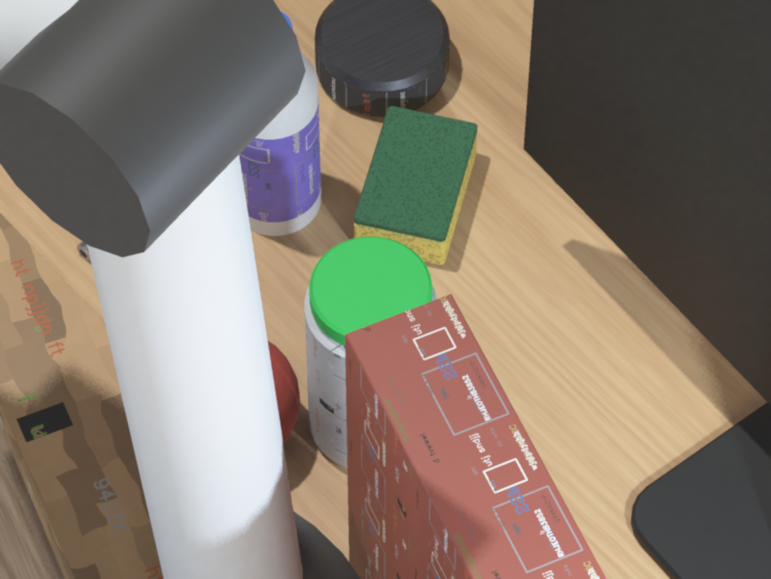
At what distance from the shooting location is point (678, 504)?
5.705ft

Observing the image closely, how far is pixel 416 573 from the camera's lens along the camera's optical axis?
1509 millimetres

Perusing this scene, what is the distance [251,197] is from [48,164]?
606mm

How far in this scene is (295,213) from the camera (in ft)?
6.022

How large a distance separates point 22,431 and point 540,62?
0.377 meters

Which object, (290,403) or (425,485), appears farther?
(290,403)

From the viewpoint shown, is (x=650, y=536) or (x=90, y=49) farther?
(x=650, y=536)

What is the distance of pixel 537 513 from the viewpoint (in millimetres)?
1414

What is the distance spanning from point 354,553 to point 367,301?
0.138m

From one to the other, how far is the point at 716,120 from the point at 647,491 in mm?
278

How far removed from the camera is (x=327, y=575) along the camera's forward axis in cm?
157.8

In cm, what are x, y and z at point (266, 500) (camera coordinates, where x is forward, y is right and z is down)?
(145.6, -5.8, 10.2)

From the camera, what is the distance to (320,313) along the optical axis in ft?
5.394

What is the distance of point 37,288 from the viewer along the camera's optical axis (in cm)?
183.0

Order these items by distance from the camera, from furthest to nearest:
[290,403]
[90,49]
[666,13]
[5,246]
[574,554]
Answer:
[5,246], [290,403], [666,13], [574,554], [90,49]

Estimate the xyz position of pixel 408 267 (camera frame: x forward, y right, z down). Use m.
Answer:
(1.659, 0.013, -0.012)

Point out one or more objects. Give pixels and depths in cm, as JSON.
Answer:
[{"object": "can", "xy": [382, 53], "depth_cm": 188.2}]

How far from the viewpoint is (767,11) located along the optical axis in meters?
1.451
